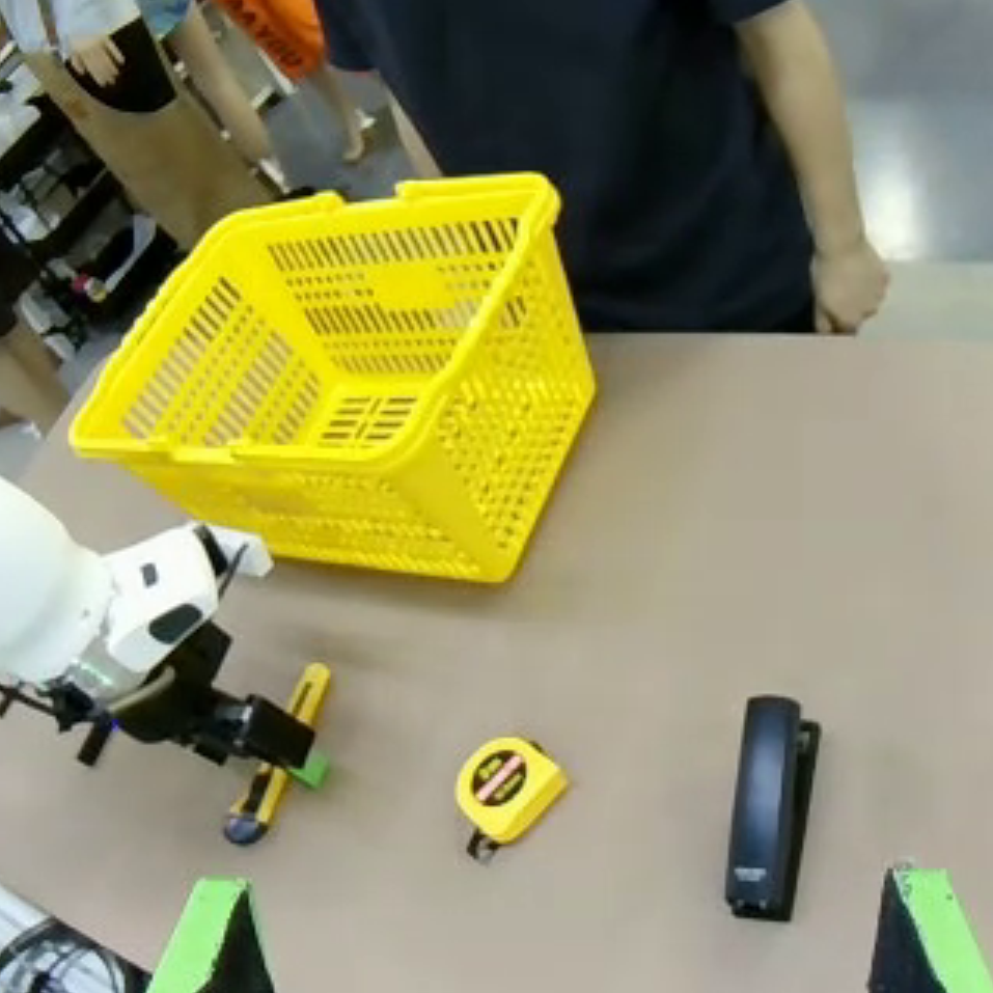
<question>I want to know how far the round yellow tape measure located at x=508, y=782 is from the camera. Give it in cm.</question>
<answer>67.8 cm</answer>
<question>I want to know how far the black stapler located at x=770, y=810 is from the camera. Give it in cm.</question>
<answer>57.4 cm</answer>
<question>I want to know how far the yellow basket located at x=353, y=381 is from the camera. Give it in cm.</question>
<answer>100.2 cm</answer>
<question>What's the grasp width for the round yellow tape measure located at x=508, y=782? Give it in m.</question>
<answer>0.062 m</answer>
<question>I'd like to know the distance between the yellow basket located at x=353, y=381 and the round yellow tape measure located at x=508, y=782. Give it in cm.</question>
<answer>46.3 cm</answer>
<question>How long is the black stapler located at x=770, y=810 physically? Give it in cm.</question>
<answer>12.0 cm</answer>
